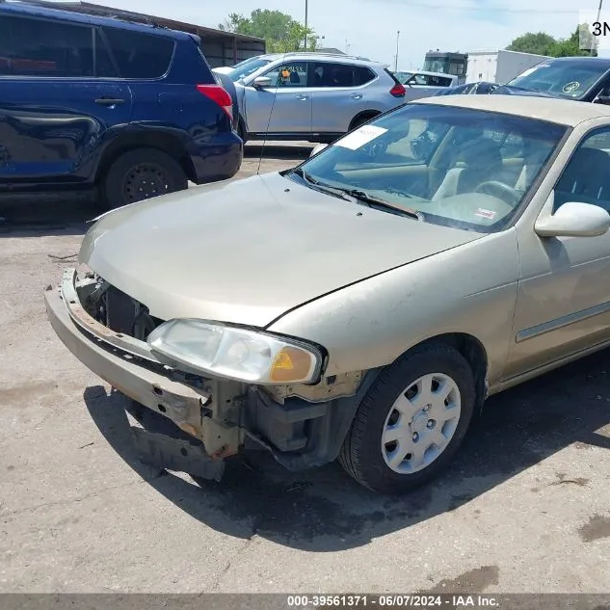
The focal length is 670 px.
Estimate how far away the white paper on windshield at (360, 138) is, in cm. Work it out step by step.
Edge pixels: (333, 144), (388, 129)
Physical size: about 35.1 cm
Apparent size = sqrt((388 - 333)^2 + (144 - 129)^2) = 57 px
Distance from the camera = focal length * physical size / apparent size = 670 * 35.1 / 57 = 412.6 cm
